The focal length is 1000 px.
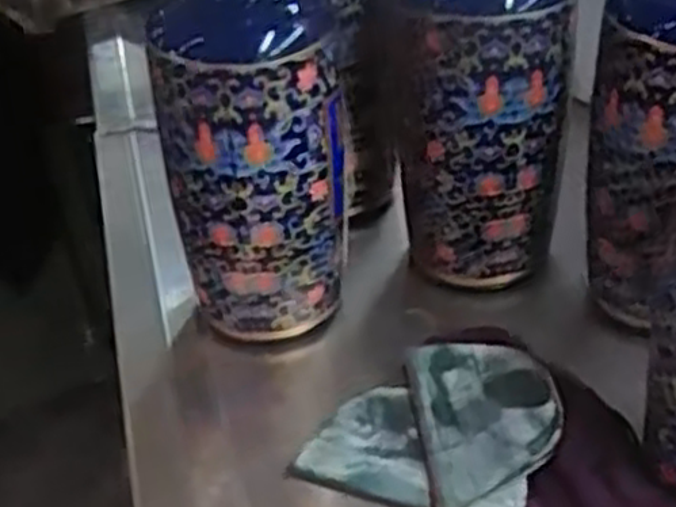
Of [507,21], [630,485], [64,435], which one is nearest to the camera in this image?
[630,485]

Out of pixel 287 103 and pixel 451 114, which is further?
pixel 451 114

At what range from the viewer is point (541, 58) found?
1.440 feet

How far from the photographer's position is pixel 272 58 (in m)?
0.405

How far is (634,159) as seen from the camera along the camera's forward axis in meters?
0.428

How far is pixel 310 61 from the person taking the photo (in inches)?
16.12

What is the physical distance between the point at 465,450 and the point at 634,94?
0.535ft

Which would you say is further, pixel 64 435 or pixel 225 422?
pixel 64 435

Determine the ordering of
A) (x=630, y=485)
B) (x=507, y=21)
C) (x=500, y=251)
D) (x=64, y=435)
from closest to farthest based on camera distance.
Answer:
(x=630, y=485)
(x=507, y=21)
(x=500, y=251)
(x=64, y=435)

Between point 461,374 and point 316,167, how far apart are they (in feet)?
0.360

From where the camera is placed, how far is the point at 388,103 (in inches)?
21.38

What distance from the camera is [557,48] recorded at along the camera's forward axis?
17.38 inches

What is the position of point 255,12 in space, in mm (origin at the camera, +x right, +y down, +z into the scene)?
(-34, -99, 409)

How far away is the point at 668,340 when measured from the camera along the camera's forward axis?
36.1 cm

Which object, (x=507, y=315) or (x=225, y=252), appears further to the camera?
(x=507, y=315)

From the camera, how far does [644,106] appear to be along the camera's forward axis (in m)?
0.411

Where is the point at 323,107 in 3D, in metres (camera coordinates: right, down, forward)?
(-0.006, -0.062, 0.423)

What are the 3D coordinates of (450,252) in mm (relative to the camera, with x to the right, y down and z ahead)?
(55, 0, 490)

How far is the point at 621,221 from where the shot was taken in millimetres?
447

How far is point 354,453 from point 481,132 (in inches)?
6.07

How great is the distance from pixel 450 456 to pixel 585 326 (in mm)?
142

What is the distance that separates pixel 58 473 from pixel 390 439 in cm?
84.9

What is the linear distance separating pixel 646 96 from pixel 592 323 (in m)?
0.148
